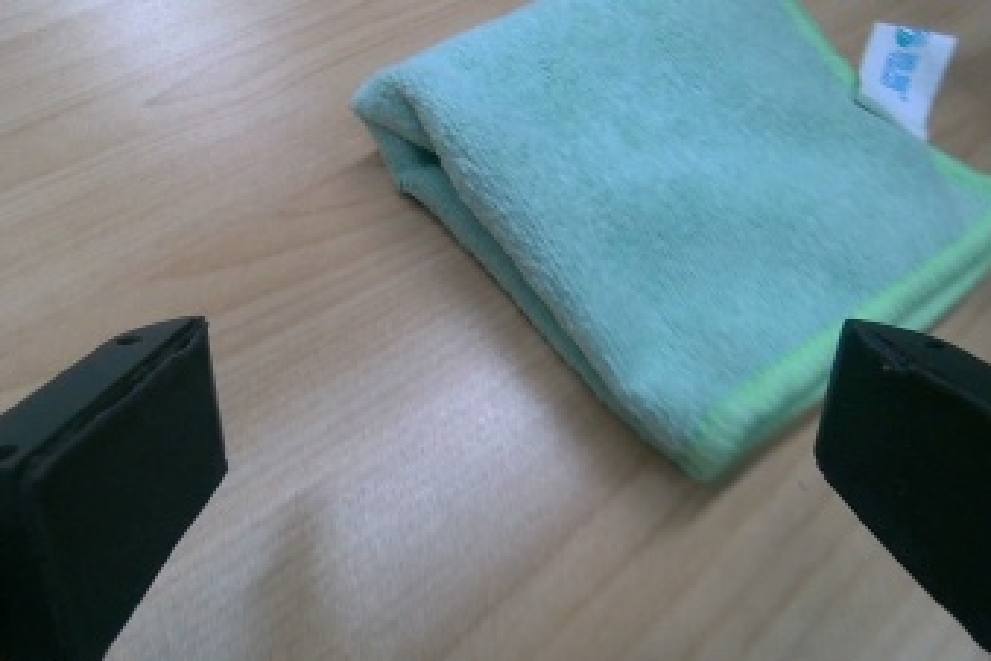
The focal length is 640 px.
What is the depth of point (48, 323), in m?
0.14
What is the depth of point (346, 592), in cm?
12.1
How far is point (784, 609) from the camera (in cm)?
12.4
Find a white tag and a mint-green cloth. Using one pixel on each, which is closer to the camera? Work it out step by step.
White tag: pixel (907, 57), depth ≈ 17.3 cm
Mint-green cloth: pixel (635, 144), depth ≈ 14.7 cm
Comparison: 14.7 < 17.3
Closer: mint-green cloth
